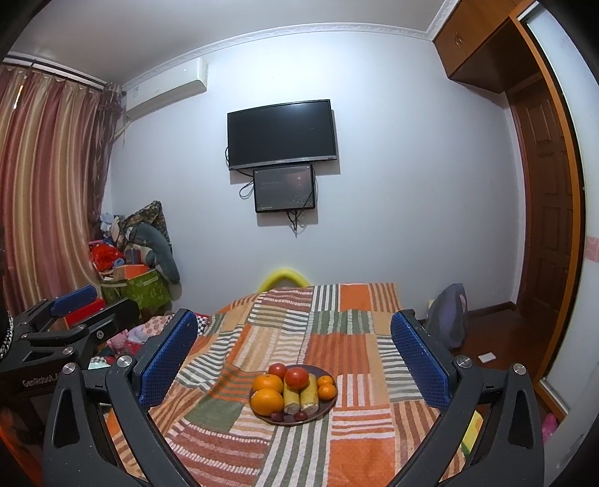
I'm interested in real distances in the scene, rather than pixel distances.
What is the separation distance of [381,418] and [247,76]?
6.676 ft

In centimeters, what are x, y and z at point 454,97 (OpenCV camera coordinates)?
(130.2, -121.4, 121.8)

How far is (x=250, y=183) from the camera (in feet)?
5.072

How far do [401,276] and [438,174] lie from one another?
80.2 centimetres

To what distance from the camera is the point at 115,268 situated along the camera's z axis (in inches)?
50.99

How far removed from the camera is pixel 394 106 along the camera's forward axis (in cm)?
132.1

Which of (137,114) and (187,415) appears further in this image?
(137,114)

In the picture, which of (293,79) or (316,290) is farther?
(293,79)

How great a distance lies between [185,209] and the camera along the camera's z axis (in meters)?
1.633

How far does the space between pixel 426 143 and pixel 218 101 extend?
1588 mm

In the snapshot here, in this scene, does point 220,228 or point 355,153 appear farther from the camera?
point 220,228

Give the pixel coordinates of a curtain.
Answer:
[45, 187]

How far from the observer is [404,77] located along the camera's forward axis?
125.5cm

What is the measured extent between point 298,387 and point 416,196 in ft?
4.807

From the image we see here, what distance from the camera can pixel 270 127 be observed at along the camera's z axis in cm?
139.2

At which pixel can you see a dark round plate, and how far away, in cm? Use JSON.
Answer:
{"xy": [319, 370], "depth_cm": 49.7}

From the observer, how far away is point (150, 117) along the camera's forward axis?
60.93 inches

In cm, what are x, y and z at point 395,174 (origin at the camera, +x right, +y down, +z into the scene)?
(70.2, -50.4, 141.4)

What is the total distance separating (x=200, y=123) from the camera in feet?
4.946
